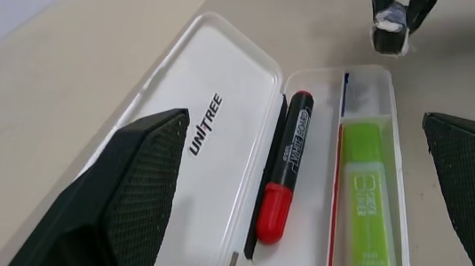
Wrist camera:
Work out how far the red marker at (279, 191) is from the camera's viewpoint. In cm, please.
21.1 cm
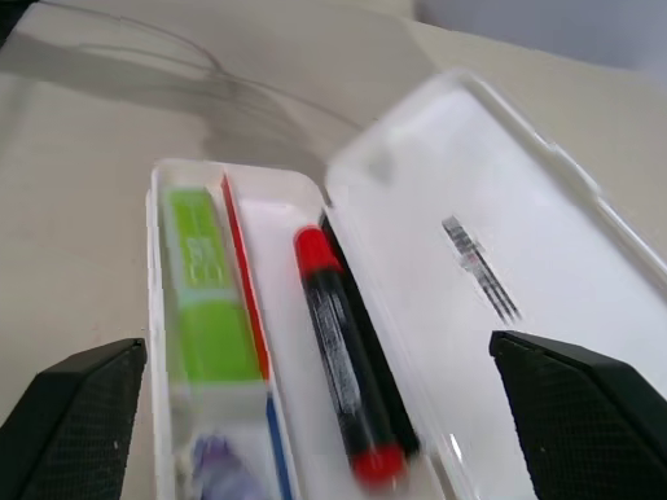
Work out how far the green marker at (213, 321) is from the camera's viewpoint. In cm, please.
19.9 cm
